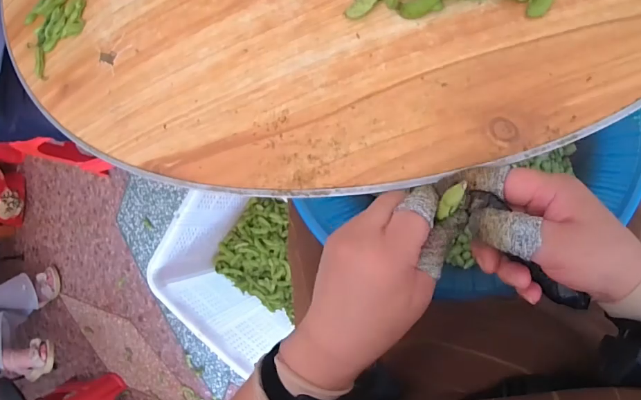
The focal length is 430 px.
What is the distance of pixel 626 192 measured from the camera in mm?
358

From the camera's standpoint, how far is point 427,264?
0.850 feet

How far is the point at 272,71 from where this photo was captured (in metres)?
0.319

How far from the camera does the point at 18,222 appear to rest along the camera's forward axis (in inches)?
58.51

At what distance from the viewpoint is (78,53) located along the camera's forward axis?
38.6 centimetres

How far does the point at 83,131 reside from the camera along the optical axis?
38.3 centimetres

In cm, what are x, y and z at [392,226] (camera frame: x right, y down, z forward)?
(4.3, 1.6, 25.0)

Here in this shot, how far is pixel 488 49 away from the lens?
0.884 ft

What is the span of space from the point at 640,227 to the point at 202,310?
0.848 m

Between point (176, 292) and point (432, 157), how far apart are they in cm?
78.9

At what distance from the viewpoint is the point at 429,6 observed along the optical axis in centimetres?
27.2

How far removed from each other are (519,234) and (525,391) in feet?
0.416

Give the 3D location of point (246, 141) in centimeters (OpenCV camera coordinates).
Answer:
(-5.8, -4.4, 32.5)

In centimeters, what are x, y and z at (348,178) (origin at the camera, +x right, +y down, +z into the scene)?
(2.0, -1.5, 30.1)

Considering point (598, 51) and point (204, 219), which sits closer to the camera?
point (598, 51)

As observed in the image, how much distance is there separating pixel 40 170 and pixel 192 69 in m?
1.510

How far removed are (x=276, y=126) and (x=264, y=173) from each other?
0.121ft

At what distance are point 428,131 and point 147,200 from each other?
118.4cm

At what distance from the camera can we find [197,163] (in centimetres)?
33.9
